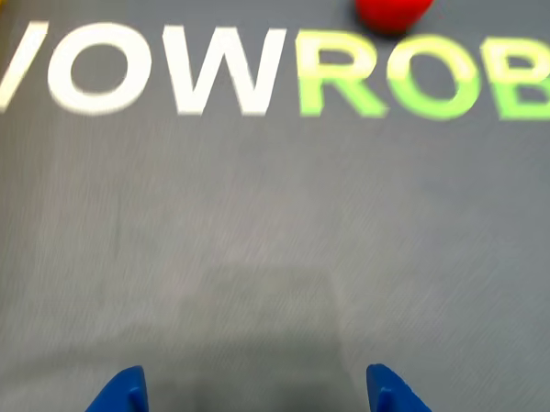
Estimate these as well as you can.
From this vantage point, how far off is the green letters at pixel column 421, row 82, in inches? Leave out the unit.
6.6

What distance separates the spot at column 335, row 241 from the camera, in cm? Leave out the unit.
13.8

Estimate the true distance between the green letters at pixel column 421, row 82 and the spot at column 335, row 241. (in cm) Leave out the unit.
9.8

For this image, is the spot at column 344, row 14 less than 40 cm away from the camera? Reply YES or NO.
YES

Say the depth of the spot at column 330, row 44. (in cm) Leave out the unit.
17.1

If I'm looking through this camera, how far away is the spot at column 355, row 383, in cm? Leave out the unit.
12.1

